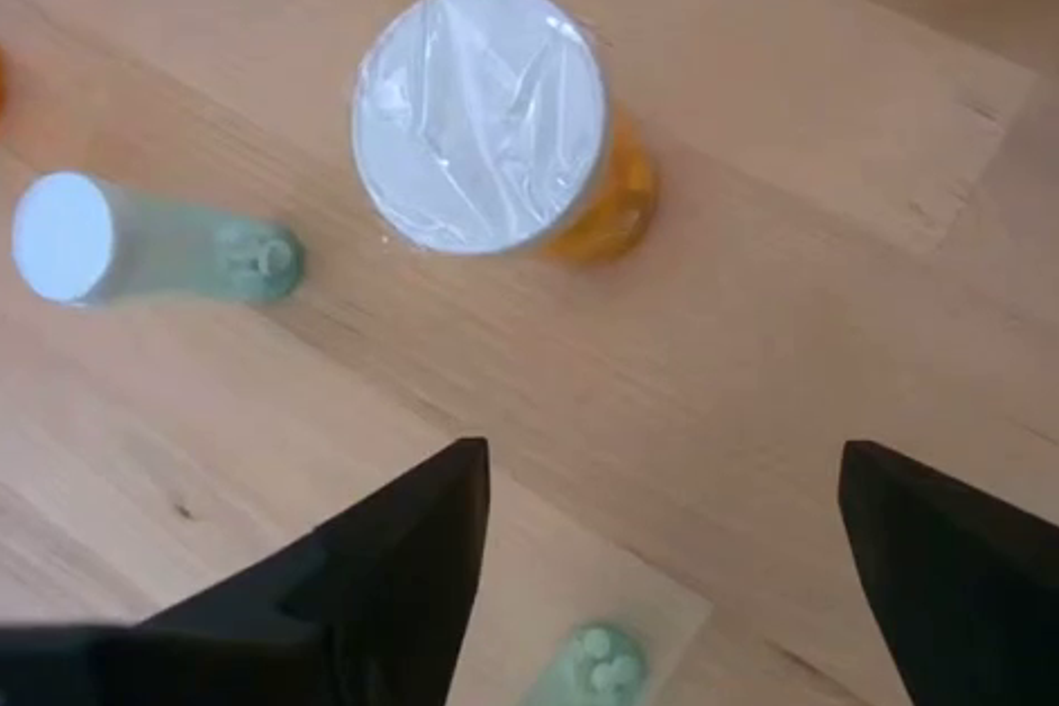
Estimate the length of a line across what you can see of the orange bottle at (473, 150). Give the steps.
Actual span ≈ 4.4 cm
Edges: (373, 203), (606, 82)
Apparent span = √((606 − 373)² + (203 − 82)²) = 263 px
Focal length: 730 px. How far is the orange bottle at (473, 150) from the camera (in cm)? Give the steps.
Distance = focal length × actual span / apparent span = 730 × 4.4 / 263 = 12.2 cm
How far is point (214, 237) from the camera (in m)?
0.174
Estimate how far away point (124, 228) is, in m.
0.147
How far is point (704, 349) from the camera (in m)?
0.177
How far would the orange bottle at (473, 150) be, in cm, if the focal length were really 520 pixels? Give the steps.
Distance = focal length × actual span / apparent span = 520 × 4.4 / 263 = 8.7 cm
